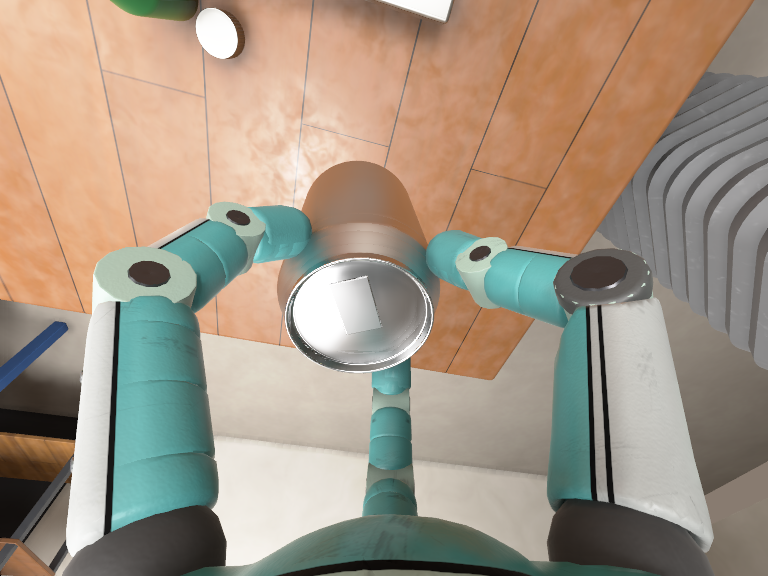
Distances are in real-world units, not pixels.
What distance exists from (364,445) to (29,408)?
2.39 m

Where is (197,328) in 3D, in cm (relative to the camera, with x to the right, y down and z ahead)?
(-3.9, 0.9, 7.0)

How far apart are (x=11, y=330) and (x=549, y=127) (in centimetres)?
280.2

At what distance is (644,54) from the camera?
46.3 centimetres

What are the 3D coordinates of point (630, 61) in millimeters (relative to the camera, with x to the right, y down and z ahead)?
(346, -318, 468)

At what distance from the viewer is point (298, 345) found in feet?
0.42

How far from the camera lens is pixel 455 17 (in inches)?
17.26

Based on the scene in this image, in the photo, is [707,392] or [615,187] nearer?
[615,187]

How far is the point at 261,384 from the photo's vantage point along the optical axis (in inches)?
86.80

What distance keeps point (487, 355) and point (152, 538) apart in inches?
33.00

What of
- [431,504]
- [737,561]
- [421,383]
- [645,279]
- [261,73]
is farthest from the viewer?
[737,561]

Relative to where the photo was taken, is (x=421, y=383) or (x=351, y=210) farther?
(x=421, y=383)

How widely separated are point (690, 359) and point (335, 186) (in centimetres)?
279.2

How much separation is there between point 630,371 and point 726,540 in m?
5.66

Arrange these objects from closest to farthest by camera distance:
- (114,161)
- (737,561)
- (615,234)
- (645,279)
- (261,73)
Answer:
1. (645,279)
2. (261,73)
3. (114,161)
4. (615,234)
5. (737,561)

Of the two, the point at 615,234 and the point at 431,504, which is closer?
the point at 615,234

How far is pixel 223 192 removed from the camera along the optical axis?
0.57 metres

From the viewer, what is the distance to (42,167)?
1.795 feet

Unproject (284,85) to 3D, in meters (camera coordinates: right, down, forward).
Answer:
(-0.144, -0.293, 0.482)

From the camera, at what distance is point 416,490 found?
2.60m

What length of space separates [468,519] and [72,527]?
10.181 feet

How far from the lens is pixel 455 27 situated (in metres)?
0.44

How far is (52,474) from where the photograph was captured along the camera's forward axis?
6.355 ft
